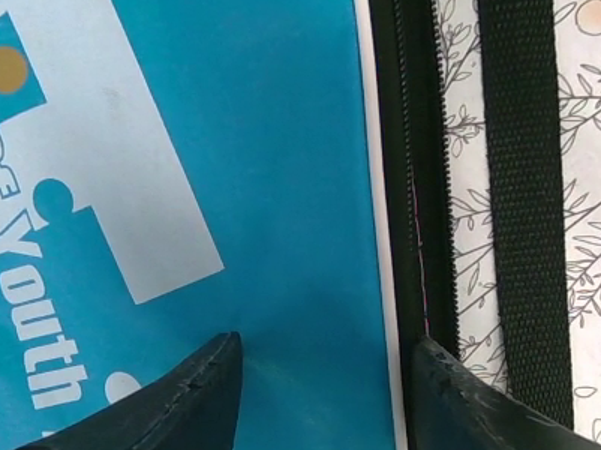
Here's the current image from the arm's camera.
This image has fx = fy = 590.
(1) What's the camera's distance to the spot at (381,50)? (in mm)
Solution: 143 mm.
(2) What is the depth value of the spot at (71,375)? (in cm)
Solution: 16.2 cm.
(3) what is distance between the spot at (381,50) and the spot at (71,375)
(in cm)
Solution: 12.0 cm.
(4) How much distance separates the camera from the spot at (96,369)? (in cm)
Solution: 16.1 cm.
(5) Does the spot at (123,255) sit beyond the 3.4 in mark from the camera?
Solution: Yep.
